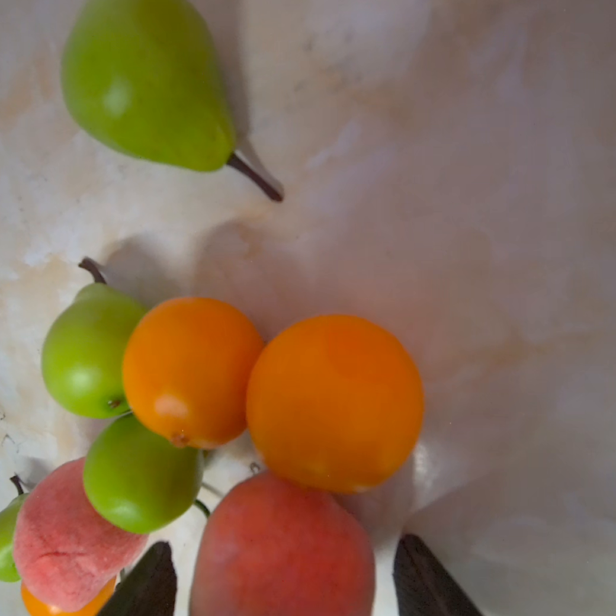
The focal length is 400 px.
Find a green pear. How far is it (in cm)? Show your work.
Pixel: (138, 475)
Edges: (89, 451), (190, 506)
Size in the image = sqrt((190 - 89)**2 + (506 - 451)**2) = 115 px
True size ~ 3.0 cm
Distance = focal length * true size / size in the image = 400 * 3.0 / 115 = 10.4 cm
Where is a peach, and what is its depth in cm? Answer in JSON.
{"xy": [281, 585], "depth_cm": 7.4}
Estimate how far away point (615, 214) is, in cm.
6.3
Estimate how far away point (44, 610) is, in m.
0.140
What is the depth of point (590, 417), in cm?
7.1
